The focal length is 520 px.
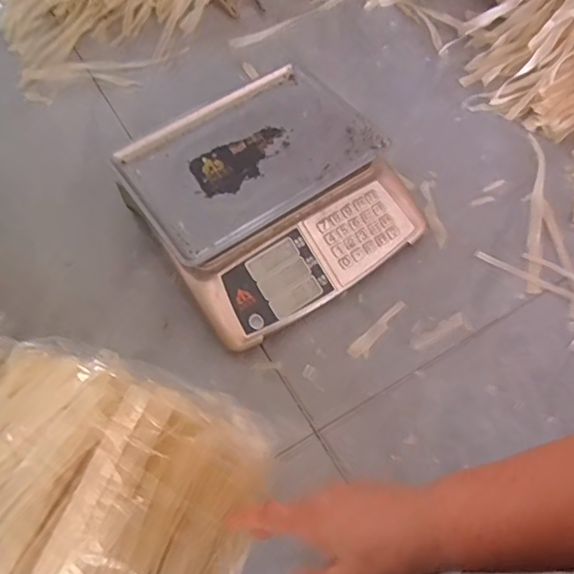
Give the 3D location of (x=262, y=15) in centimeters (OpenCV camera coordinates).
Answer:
(-5.2, -57.8, 111.9)

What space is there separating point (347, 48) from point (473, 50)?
239mm

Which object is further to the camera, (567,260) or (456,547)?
(567,260)

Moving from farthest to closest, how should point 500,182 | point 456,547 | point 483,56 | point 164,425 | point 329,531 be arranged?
point 483,56, point 500,182, point 164,425, point 329,531, point 456,547

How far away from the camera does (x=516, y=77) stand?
90.4cm

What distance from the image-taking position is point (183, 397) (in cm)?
41.8

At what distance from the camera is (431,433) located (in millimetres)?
638

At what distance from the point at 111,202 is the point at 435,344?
0.54m

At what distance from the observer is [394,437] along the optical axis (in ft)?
2.09

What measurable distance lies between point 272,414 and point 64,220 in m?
0.46

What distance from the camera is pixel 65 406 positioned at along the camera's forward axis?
15.69 inches

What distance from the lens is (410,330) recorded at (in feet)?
2.33

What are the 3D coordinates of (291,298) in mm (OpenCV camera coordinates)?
(6, 15, 702)

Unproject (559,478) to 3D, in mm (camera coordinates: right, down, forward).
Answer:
(145, 102, 279)

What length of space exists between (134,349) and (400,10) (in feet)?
2.86

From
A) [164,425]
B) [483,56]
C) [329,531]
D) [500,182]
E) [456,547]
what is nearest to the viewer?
[456,547]

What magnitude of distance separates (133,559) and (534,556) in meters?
0.27

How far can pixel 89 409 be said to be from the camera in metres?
0.39

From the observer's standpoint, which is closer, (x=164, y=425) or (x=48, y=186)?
(x=164, y=425)

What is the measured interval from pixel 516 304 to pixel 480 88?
0.43 meters

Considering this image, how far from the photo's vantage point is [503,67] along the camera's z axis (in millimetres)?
937

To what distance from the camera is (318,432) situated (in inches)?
25.48

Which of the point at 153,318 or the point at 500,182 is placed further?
the point at 500,182
